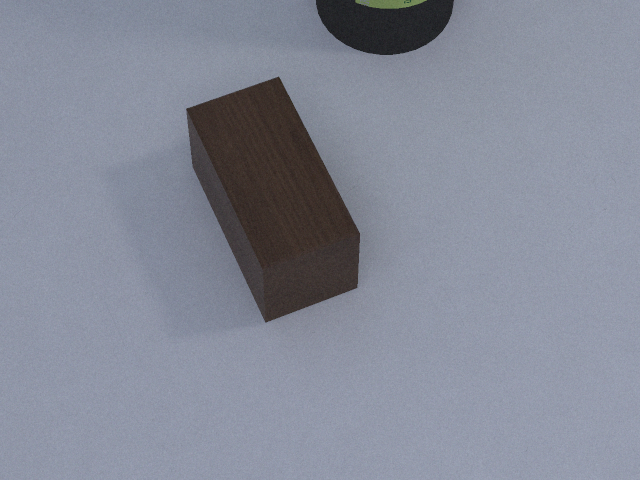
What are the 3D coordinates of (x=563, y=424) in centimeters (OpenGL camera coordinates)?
(11.6, -8.8, -79.6)

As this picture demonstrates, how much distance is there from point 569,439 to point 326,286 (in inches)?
5.41

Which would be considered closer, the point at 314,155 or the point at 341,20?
the point at 314,155

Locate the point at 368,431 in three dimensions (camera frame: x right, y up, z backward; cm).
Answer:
(2.3, -9.1, -79.4)

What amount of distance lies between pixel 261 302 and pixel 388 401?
7.8 cm

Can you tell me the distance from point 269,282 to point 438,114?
0.16m

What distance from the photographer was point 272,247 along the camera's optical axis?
781mm

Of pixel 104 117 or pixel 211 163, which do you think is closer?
pixel 211 163

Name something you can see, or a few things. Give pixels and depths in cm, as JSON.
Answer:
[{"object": "block", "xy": [273, 199], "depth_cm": 79.4}]

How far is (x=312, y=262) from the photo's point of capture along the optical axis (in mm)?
790

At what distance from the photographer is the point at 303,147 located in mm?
809

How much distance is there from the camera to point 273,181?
79.9 cm

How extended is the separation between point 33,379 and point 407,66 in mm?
263

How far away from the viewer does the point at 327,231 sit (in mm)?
785

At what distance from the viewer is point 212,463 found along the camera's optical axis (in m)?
0.79

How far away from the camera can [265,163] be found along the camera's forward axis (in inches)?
31.67

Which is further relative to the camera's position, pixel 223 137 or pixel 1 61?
pixel 1 61

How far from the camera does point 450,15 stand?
91.7 cm
